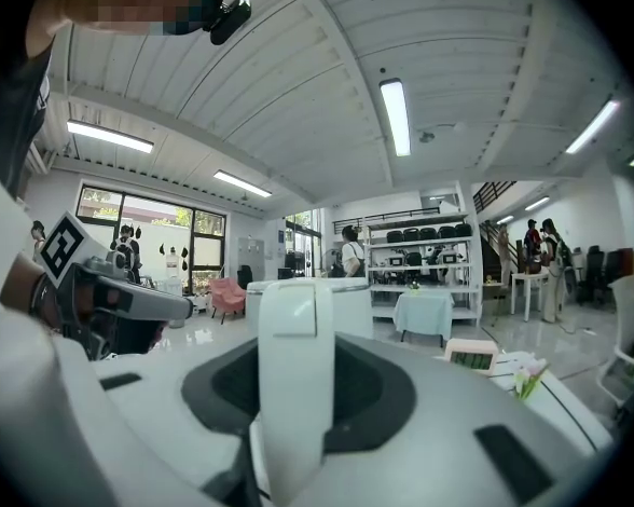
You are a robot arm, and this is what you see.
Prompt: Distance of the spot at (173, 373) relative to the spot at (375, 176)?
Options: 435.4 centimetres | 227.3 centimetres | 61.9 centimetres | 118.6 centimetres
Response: 435.4 centimetres

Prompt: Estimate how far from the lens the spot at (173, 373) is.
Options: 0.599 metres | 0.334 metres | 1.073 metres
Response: 1.073 metres

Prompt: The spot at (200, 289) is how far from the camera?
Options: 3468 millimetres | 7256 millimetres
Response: 3468 millimetres

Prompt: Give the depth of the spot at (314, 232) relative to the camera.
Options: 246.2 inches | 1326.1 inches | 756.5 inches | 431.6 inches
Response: 246.2 inches

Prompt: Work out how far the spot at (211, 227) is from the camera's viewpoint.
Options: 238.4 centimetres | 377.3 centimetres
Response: 377.3 centimetres

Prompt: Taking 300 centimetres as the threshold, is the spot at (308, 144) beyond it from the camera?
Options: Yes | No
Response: No

